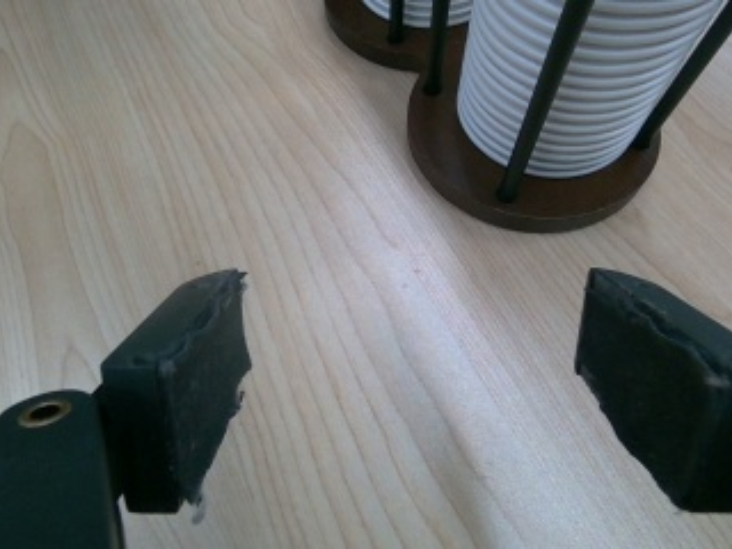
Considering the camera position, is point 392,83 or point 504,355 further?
point 392,83

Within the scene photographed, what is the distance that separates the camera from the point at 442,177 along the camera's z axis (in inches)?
8.04

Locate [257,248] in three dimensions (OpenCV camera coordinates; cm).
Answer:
(-4.4, -1.1, 20.4)

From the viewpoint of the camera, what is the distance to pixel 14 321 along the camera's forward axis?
19.3 centimetres

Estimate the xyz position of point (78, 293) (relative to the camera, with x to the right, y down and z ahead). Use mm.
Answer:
(-114, 8, 198)

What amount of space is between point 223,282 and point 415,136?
14.6 centimetres

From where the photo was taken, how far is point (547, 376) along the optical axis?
0.575ft

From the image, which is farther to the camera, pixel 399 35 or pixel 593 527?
pixel 399 35

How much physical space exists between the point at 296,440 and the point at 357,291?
0.059m

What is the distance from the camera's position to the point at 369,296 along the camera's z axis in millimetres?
192

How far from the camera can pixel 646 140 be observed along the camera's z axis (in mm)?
200

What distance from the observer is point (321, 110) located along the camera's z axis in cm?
23.7

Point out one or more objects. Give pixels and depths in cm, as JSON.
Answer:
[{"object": "holders", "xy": [540, 184], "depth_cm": 19.9}]

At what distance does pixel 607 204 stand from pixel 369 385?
0.117m

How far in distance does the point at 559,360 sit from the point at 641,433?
0.331 ft

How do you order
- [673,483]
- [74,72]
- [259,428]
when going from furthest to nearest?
[74,72]
[259,428]
[673,483]

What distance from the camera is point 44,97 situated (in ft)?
0.817

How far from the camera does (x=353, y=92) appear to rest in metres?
0.242
